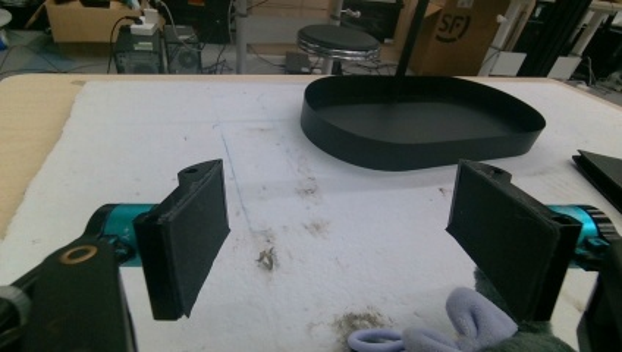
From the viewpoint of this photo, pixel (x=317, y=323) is 7 in away.
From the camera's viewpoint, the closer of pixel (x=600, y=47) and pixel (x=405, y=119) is pixel (x=405, y=119).
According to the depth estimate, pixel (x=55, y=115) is 12 in from the camera.
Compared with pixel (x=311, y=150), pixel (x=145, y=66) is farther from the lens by 39 in.
